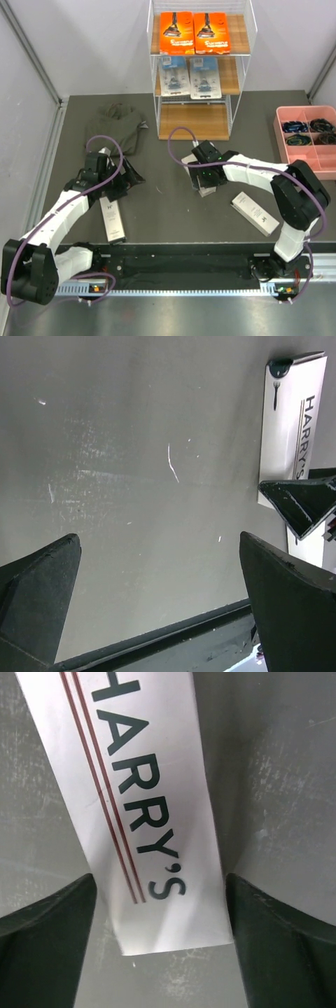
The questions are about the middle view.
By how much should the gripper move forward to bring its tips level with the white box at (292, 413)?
The white box at (292, 413): 0.169m.
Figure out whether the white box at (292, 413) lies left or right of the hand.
Right, as far as I can tell.
